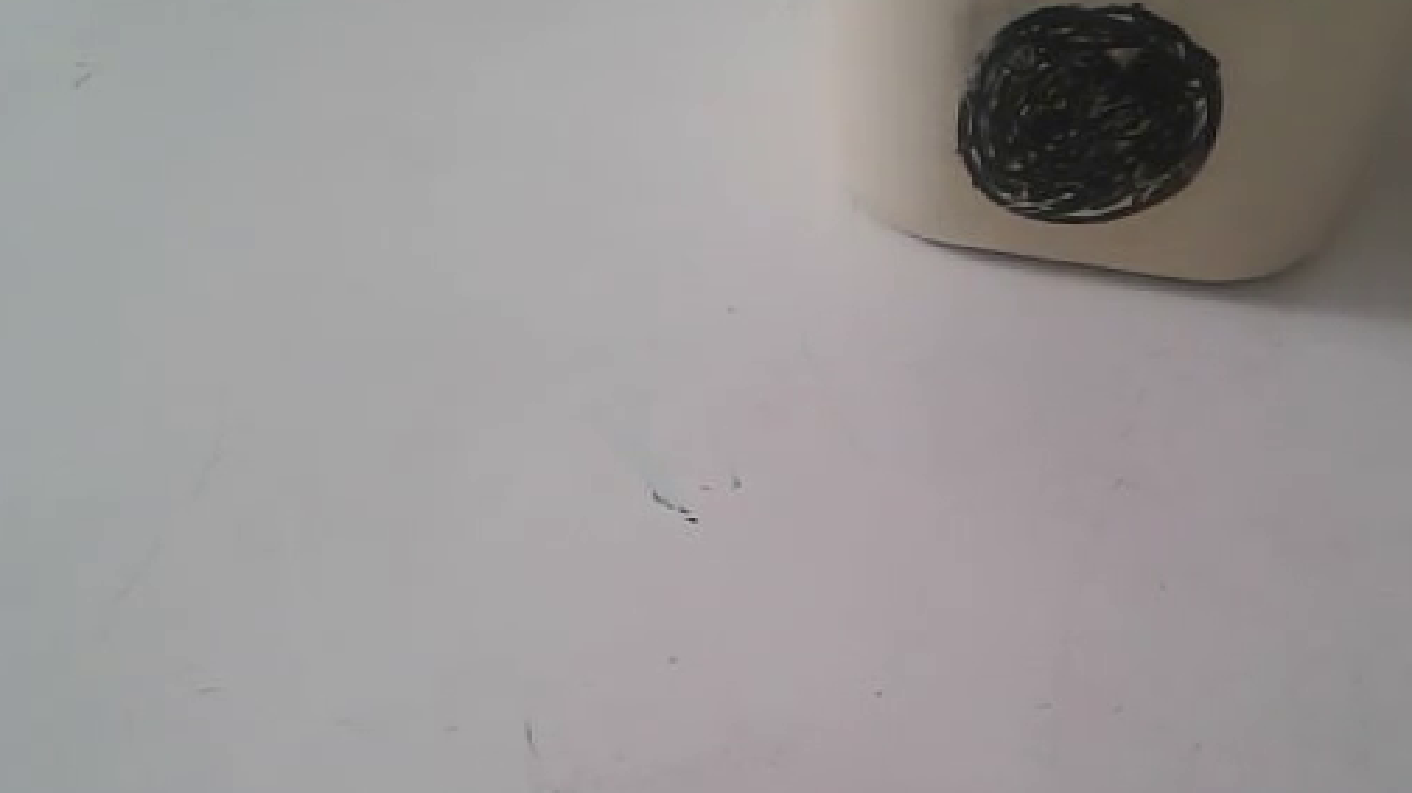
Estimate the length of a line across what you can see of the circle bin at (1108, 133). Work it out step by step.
Real span ≈ 11.1 cm
Opposite edges: (836, 107), (1382, 107)
Apparent span = 1382 − 836 = 546 px
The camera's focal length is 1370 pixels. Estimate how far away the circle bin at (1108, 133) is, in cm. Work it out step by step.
Depth = focal length × real span / apparent span = 1370 × 11.1 / 546 = 27.9 cm
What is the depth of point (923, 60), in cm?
27.0
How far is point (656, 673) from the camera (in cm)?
24.1
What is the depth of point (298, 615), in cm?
24.6
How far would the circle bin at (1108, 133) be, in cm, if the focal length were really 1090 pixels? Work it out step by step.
Depth = focal length × real span / apparent span = 1090 × 11.1 / 546 = 22.2 cm
